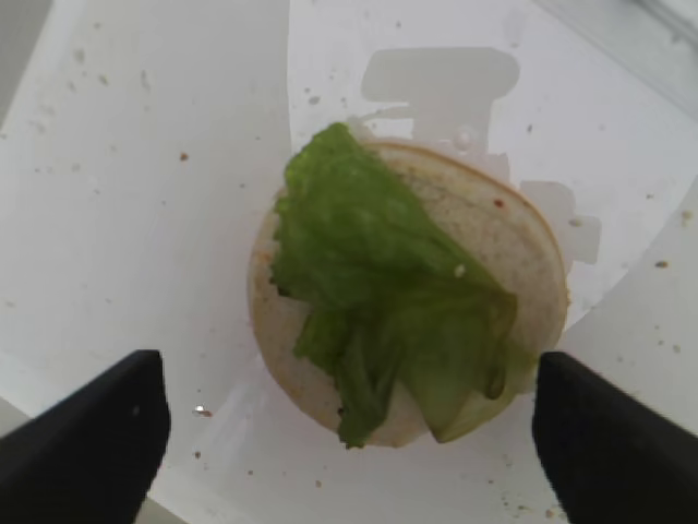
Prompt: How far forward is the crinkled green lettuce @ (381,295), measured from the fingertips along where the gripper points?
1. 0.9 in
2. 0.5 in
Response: 1.

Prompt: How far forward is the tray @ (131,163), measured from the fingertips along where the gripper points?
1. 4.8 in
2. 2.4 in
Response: 2.

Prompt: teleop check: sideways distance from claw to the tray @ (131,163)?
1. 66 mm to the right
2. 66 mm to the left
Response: 2.

